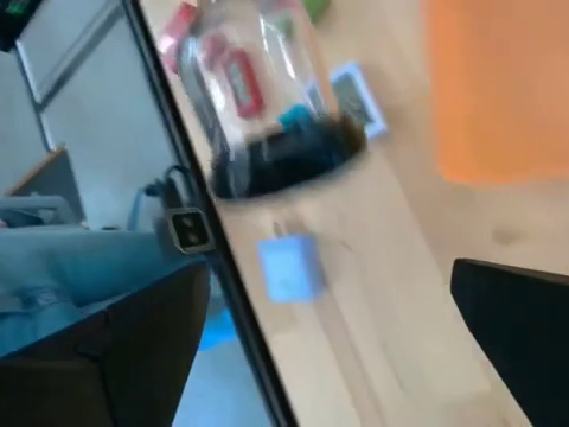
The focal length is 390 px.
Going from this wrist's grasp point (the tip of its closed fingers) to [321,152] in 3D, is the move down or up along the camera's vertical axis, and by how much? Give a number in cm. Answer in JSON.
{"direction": "up", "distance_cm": 3.2}

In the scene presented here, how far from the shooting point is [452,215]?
11.13 inches

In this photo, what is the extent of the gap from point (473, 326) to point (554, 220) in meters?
0.202

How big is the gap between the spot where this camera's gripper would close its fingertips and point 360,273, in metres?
0.225

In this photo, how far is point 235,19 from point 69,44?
90.13 inches

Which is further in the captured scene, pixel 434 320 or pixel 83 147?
pixel 83 147

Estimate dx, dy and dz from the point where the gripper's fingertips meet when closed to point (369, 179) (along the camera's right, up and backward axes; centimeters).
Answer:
(5.6, 4.6, -20.8)

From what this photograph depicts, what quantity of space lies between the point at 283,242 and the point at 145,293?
25.5cm

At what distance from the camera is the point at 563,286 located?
7.3 centimetres

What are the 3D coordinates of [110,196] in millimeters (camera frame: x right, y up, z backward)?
(-803, 80, -1813)

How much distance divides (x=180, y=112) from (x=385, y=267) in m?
0.282

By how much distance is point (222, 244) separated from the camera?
407mm

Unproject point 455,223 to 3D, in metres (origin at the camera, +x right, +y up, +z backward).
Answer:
(0.127, -0.007, -0.282)

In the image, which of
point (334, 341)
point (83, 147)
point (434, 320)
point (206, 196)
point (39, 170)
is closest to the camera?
point (434, 320)

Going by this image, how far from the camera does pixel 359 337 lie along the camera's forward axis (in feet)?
1.083

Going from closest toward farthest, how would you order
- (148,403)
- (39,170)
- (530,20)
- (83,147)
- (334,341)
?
(148,403) → (530,20) → (334,341) → (83,147) → (39,170)

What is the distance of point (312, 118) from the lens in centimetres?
8.8

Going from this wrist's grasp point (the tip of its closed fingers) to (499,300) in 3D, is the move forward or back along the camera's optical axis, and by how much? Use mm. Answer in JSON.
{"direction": "back", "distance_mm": 24}

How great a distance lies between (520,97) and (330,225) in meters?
0.172

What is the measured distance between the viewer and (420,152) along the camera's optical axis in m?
0.294

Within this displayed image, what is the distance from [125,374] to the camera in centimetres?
6.7

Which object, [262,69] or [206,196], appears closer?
[262,69]

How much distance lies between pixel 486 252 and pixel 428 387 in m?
0.117

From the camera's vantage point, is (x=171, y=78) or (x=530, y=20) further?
(x=171, y=78)

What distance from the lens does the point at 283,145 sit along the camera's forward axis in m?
0.088

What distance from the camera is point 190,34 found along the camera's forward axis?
3.72 inches

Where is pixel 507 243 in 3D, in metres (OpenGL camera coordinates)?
(0.157, -0.021, -0.264)
